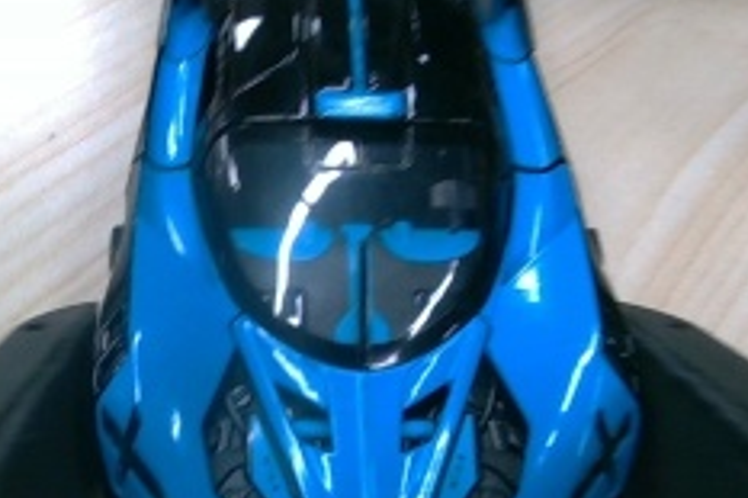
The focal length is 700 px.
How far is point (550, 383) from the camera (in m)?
0.076
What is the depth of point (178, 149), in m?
0.092
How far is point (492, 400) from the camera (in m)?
0.077
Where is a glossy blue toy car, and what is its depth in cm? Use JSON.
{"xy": [367, 412], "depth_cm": 7.6}
